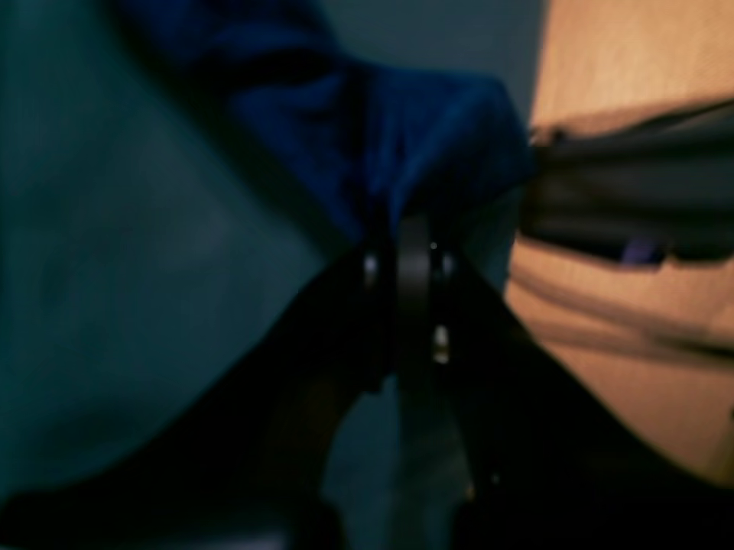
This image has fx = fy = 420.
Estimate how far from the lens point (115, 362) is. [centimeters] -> 14.3 centimeters
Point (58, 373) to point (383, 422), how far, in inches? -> 4.4 inches
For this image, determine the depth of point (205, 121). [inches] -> 5.3 inches
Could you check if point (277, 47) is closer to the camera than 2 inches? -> No
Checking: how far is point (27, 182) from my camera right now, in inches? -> 5.0 inches
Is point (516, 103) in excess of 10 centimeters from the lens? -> Yes
